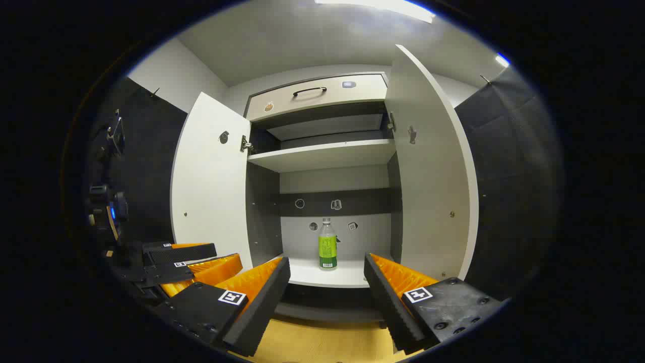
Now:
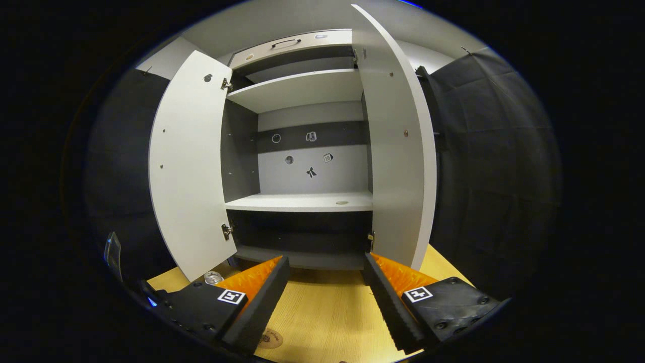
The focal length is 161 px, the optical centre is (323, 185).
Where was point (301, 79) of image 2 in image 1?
[330, 149]
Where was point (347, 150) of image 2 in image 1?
[372, 220]
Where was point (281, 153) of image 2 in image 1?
[305, 218]
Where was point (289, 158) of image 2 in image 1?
[313, 225]
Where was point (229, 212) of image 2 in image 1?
hidden
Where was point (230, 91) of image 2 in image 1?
[250, 152]
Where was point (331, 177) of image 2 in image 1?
[355, 246]
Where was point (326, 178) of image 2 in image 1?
[350, 246]
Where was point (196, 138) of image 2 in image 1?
[219, 215]
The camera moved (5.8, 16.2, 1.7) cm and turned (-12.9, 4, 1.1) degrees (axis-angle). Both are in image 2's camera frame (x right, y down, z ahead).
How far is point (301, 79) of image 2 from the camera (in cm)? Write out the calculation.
Match in image 1: (330, 149)
Lens distortion: too large to triangulate
Estimated depth ~ 39.7 cm
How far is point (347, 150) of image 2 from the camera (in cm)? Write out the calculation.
Match in image 1: (372, 220)
Lens distortion: too large to triangulate
Estimated depth ~ 60.3 cm
